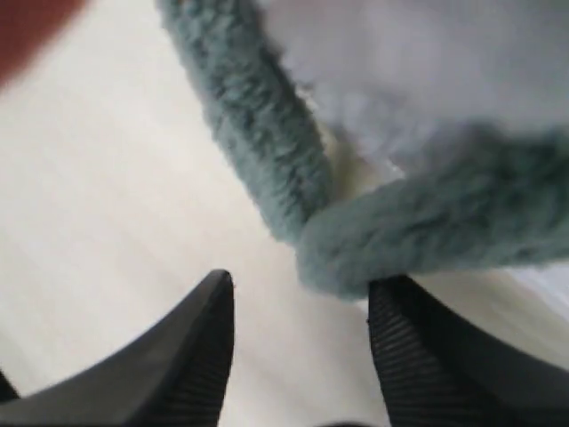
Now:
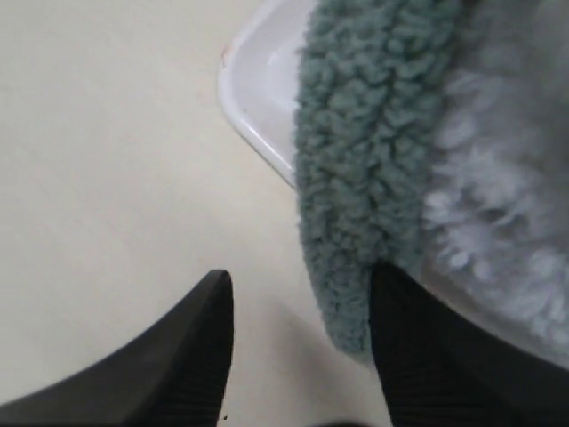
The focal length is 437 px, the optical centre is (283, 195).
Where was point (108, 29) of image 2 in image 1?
out of view
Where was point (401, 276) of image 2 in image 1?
on the gripper
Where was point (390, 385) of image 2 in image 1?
on the gripper
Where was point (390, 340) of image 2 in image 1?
on the gripper
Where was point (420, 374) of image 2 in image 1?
on the gripper
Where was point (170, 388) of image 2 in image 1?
on the gripper
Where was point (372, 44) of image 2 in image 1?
out of view
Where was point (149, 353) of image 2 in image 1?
on the gripper
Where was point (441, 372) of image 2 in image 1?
on the gripper
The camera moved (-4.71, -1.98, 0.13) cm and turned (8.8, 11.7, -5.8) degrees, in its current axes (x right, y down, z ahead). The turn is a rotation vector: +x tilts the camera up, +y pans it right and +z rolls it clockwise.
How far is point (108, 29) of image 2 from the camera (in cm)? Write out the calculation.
Same point in image 1: out of view, so can't triangulate
Estimated depth ≈ 22.8 cm
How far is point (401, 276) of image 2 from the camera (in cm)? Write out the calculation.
Same point in image 1: it moves with the camera, so can't triangulate
Estimated depth ≈ 10.6 cm
